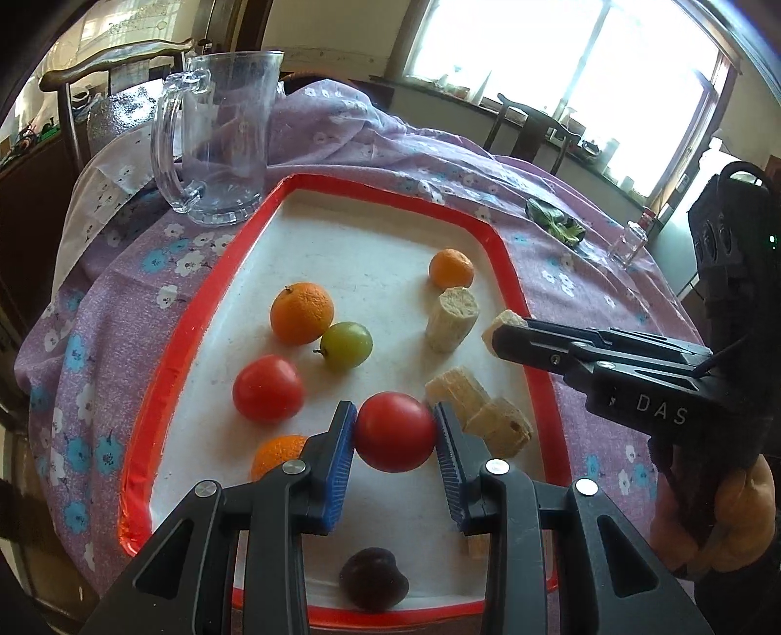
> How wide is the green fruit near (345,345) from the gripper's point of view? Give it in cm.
2.8 cm
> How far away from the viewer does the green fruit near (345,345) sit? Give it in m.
0.154 m
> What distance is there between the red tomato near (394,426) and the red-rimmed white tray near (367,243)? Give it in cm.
17.9 cm
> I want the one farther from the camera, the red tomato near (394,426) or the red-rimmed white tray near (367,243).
the red-rimmed white tray
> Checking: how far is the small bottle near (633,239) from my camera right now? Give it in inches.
16.8 in
